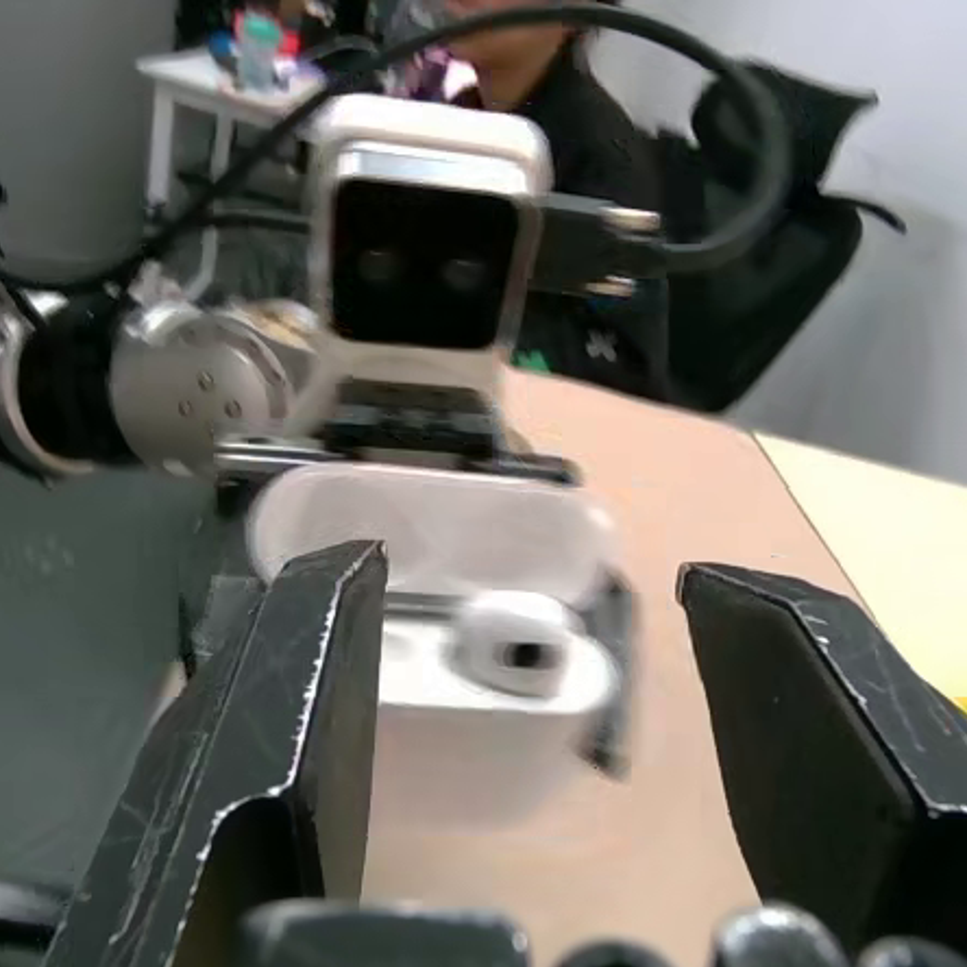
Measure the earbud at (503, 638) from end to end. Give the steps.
True size ≈ 1.6 cm
Edge pixels: (453, 626), (567, 655)
Size in pixels = √((567 − 453)² + (655 − 626)²) = 118 px
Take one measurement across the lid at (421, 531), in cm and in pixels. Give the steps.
True size ≈ 5.4 cm
Edge pixels: (252, 515), (610, 550)
Size in pixels = √((610 − 252)² + (550 − 515)²) = 360 px
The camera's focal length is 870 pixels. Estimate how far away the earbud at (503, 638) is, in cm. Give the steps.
Distance = focal length × true size / size in pixels = 870 × 1.6 / 118 = 11.8 cm
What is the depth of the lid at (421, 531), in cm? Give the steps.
Distance = focal length × true size / size in pixels = 870 × 5.4 / 360 = 13.1 cm
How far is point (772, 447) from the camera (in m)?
0.730
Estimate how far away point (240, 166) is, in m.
0.239
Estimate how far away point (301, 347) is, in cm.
26.3
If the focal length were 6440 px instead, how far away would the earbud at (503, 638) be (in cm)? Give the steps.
Distance = focal length × true size / size in pixels = 6440 × 1.6 / 118 = 87.3 cm
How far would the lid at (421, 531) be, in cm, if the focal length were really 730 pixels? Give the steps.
Distance = focal length × true size / size in pixels = 730 × 5.4 / 360 = 11.0 cm
